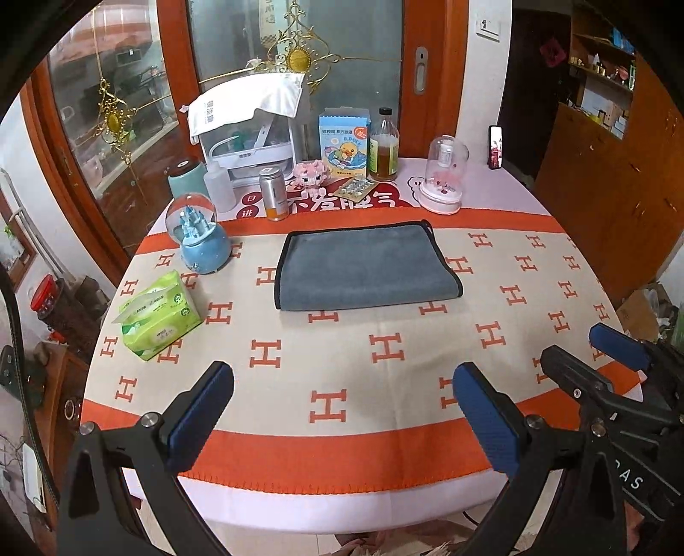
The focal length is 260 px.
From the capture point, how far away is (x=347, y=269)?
442 millimetres

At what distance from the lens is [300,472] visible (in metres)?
0.261

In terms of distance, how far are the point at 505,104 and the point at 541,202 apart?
1533 mm

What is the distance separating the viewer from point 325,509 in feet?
0.757

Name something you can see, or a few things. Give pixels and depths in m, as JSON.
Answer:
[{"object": "duck box", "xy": [344, 143], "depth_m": 0.596}, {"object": "covered appliance", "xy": [248, 124], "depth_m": 0.538}, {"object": "can", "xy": [274, 193], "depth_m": 0.505}, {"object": "phone", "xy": [495, 146], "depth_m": 0.694}, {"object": "green tissue pack", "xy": [156, 314], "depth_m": 0.334}, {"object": "pink dome", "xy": [445, 175], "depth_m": 0.506}]

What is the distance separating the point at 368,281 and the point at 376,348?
0.111 metres

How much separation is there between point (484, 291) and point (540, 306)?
129 mm

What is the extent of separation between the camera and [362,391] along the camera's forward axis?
327mm

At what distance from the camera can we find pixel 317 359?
0.358 m

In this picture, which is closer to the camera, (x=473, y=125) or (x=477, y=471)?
(x=477, y=471)

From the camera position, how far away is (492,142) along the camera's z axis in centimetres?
67.8

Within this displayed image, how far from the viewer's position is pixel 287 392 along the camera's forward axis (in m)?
0.328

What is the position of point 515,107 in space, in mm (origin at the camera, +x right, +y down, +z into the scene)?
(2072, -2149, 2019)

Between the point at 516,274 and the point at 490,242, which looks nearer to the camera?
the point at 516,274

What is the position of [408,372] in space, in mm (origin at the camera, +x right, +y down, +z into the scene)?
(94, 113, 341)

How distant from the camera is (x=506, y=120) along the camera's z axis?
2267 millimetres

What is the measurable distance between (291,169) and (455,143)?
0.423 meters

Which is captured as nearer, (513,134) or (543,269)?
(543,269)
